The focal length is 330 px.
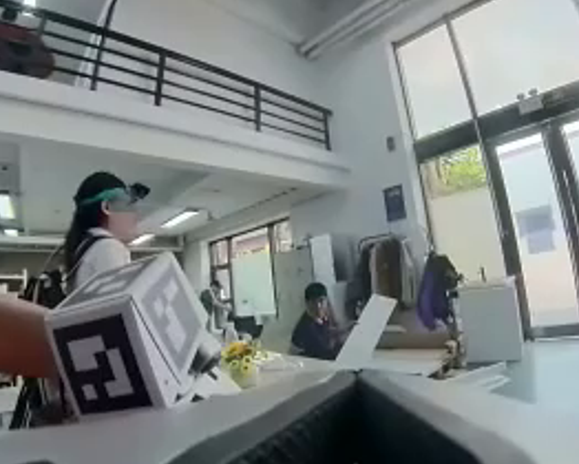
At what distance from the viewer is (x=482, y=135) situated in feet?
9.31

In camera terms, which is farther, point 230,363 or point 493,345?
point 493,345

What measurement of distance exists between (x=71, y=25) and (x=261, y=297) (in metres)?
3.94

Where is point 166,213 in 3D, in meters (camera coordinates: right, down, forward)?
(-1.621, -0.230, 4.429)

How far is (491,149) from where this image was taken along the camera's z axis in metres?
2.83

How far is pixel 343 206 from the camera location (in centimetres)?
391.1

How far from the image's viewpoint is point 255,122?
336.9 centimetres

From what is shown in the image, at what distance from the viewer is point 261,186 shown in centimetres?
396.4

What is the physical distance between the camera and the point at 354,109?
12.458 feet

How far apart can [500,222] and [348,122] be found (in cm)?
212.8

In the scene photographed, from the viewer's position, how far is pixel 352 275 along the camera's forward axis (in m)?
3.59

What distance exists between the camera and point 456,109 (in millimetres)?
3032

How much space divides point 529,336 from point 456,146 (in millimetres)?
2053

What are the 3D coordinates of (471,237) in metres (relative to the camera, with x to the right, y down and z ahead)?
(1.805, 0.082, 3.007)

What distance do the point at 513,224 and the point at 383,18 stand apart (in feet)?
8.99

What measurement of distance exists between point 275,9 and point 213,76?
4.265 feet

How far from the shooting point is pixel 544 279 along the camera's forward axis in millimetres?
2520

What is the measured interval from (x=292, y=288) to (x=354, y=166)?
163.5cm

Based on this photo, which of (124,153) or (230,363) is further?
(124,153)

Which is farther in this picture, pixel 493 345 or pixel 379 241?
pixel 379 241

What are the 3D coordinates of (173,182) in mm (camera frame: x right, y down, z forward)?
(-1203, -494, 3439)
